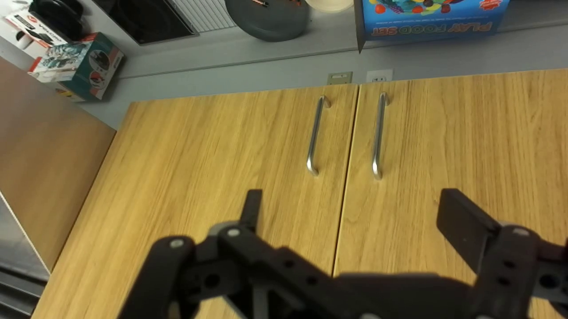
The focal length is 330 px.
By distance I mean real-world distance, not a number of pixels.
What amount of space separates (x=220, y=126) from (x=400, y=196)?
293mm

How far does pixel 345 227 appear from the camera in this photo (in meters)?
0.371

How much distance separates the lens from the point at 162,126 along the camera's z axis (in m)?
0.571

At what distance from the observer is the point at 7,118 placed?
0.464m

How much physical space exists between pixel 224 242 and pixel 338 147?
0.324m

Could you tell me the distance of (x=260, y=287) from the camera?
9.4 centimetres

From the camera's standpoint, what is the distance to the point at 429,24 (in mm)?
726

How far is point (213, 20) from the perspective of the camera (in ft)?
3.587

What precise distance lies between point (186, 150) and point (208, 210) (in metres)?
0.120

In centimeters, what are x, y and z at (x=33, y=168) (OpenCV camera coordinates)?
(-38.2, 1.3, 49.4)

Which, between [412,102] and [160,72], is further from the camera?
[160,72]

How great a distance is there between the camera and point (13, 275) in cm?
57.1

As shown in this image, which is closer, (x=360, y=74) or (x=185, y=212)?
(x=185, y=212)

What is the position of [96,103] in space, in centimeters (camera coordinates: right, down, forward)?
(-77.3, -23.3, 133.5)

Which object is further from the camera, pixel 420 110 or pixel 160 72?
pixel 160 72

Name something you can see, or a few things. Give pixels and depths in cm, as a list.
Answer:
- wooden wall cabinet (248, 150): 47.4 cm

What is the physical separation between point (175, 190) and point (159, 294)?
432 mm

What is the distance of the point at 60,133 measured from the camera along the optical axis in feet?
1.732
